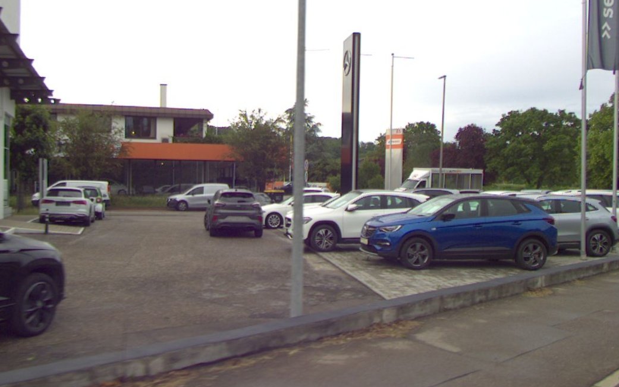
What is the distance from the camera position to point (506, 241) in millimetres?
13562

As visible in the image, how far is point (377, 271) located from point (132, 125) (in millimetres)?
37612

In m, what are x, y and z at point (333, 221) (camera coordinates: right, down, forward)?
(0.60, 0.71, 15.83)

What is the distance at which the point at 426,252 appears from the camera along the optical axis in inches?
524

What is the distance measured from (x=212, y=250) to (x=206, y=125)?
33.0m

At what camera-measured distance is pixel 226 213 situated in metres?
18.6

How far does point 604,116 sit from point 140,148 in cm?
4479

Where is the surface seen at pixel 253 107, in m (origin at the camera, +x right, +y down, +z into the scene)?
(-4.22, -6.12, 43.65)

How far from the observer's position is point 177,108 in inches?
1808

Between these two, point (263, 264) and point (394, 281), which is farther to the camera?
point (263, 264)

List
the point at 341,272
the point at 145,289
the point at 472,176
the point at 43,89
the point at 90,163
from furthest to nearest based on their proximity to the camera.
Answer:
the point at 472,176 → the point at 90,163 → the point at 43,89 → the point at 341,272 → the point at 145,289

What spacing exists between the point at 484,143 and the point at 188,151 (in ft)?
140

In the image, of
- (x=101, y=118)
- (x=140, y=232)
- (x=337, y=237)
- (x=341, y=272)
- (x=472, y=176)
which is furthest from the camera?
(x=472, y=176)

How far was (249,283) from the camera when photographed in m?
10.6

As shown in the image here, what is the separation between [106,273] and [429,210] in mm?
7142

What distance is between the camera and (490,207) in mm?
13467

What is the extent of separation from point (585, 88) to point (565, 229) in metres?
3.51

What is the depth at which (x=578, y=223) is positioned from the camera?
16.5m

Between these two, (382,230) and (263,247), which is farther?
(263,247)

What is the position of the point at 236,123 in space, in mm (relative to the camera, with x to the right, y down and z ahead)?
(-5243, -4726, 41534)

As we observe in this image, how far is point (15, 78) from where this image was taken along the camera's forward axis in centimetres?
1959

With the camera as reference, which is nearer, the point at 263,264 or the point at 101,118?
the point at 263,264

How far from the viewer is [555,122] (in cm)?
7170
